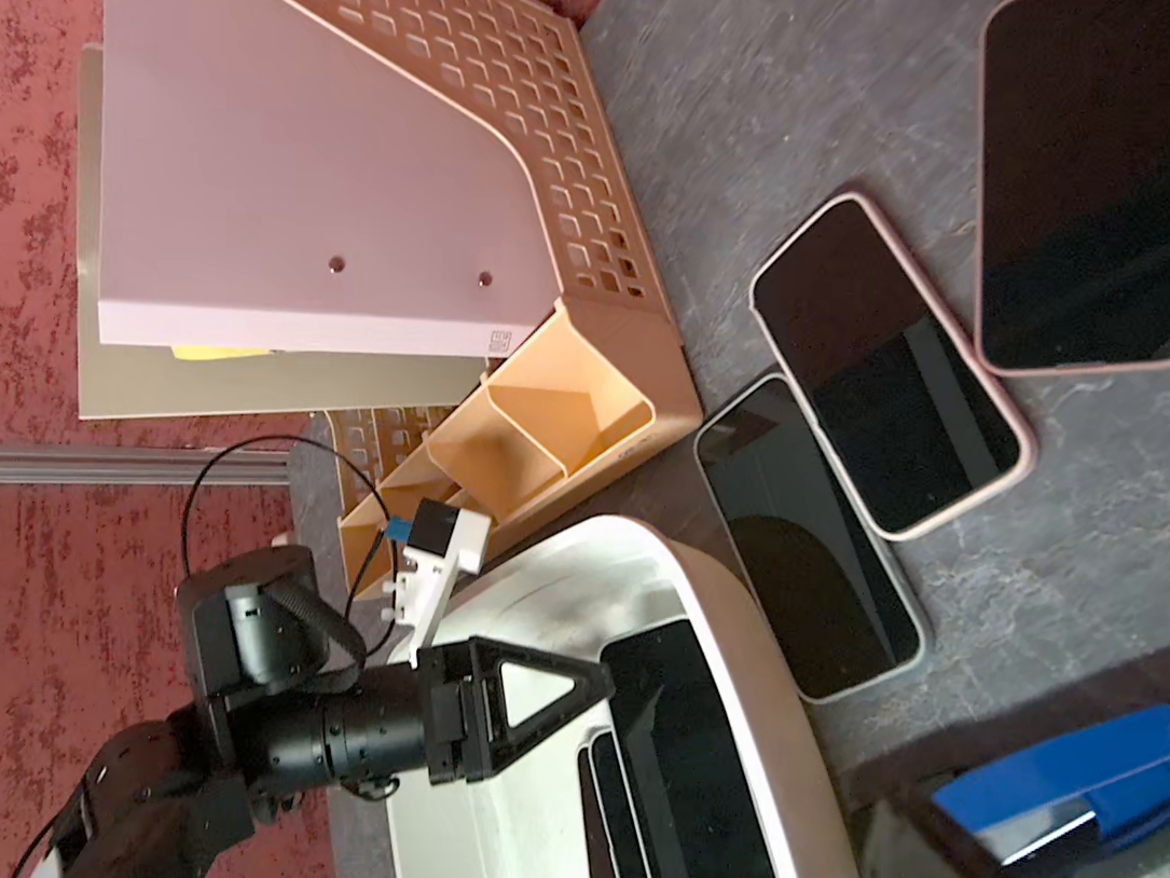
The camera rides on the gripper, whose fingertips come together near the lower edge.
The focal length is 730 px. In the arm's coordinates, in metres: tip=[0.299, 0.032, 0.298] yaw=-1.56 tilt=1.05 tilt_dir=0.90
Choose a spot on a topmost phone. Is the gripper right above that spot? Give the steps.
Topmost phone: pixel (690, 782)
Going straight down, the gripper lands at: (1165, 646)
Gap right in the picture ≈ -0.196 m
Gap up in the picture ≈ -0.088 m
Picture right, in the arm's axes = (cos(yaw), sin(yaw)) = (cos(-1.56), sin(-1.56)) = (0.011, -1.000)
Picture up, in the arm's axes = (-sin(yaw), cos(yaw)) = (1.000, 0.011)
Move = gap right × picture right + gap up × picture up = -0.196 × (0.011, -1.000) + (-0.088) × (1.000, 0.011) = (-0.090, 0.195) m
New position = tip + move = (0.299, 0.032) + (-0.090, 0.195) = (0.209, 0.227) m
Length of the move = √((-0.090)² + 0.195²) = 0.215 m
Lined up (within 0.02 m)? 0.215 ≥ 0.02, so no
